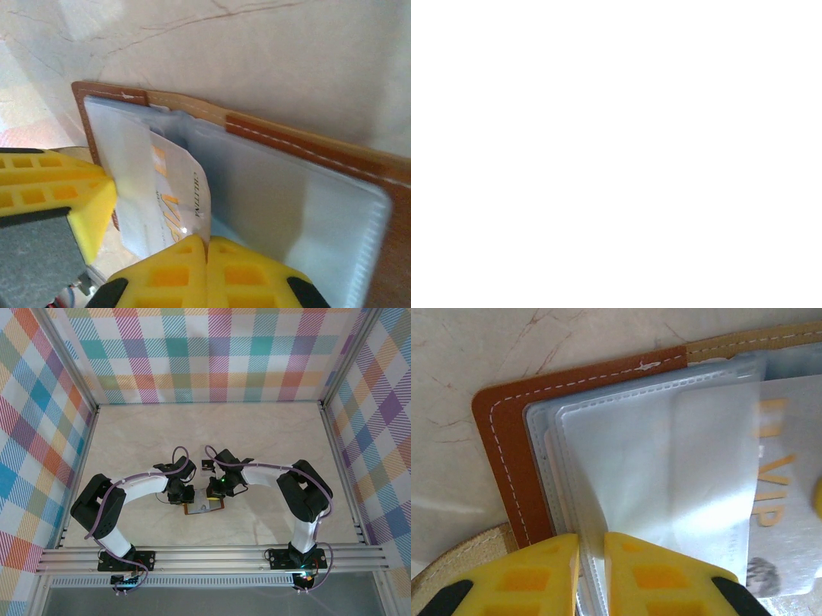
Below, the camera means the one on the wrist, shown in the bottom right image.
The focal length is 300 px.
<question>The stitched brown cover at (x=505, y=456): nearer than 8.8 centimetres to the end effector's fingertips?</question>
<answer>yes</answer>
